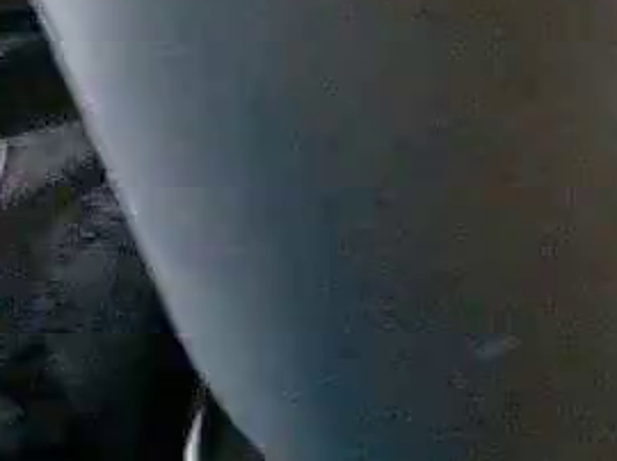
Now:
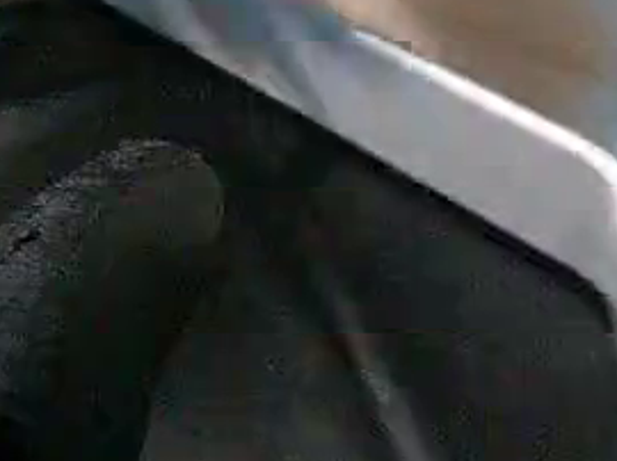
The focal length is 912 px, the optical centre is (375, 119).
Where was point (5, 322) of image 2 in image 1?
on the gripper
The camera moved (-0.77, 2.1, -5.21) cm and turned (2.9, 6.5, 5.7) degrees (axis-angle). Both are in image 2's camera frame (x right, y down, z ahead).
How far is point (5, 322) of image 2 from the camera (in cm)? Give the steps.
In image 1: it moves with the camera, so can't triangulate
Depth by eye: about 7.3 cm
